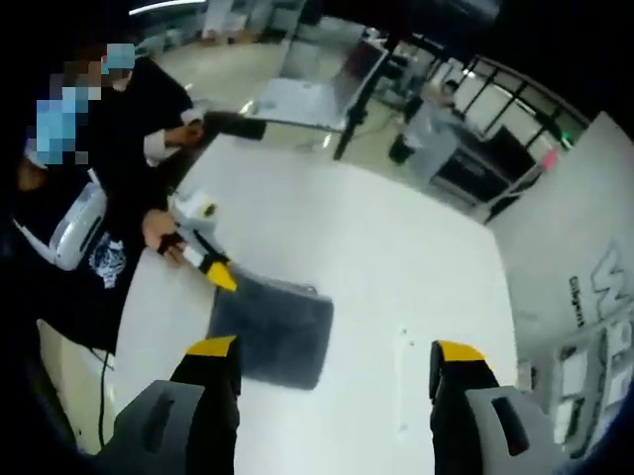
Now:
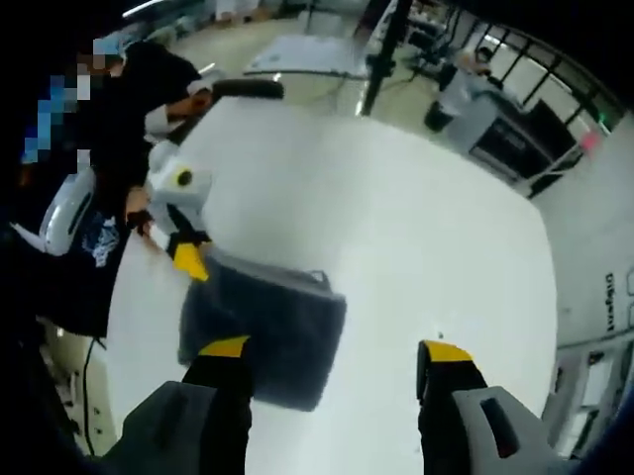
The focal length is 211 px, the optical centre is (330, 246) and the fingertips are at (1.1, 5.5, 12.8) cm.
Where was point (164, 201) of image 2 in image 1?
[192, 227]
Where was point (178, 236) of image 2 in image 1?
[210, 256]
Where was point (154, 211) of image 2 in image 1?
[184, 234]
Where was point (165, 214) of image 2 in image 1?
[194, 237]
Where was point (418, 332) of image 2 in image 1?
[393, 331]
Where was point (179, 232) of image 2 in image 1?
[209, 253]
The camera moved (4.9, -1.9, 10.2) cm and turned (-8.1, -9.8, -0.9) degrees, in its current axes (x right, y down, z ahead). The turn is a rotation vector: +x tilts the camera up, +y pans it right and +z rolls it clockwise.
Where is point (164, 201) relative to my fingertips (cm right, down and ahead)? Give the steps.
In image 1: (192, 227)
Lens distortion: too large to triangulate
Estimated depth ≈ 20.8 cm
Right of the camera ≈ -21.7 cm
Down from the camera ≈ -5.9 cm
From the fingertips = (right, down, depth) - fingertips = (-21.7, -5.9, 20.8) - (1.1, 5.5, 12.8) = (-22.8, -11.4, 8.0) cm
Between the fingers? no
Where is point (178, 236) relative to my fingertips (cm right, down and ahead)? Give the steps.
In image 1: (210, 256)
Lens distortion: too large to triangulate
Estimated depth ≈ 19.4 cm
Right of the camera ≈ -17.2 cm
Down from the camera ≈ -1.2 cm
From the fingertips = (right, down, depth) - fingertips = (-17.2, -1.2, 19.4) - (1.1, 5.5, 12.8) = (-18.3, -6.7, 6.6) cm
Between the fingers? no
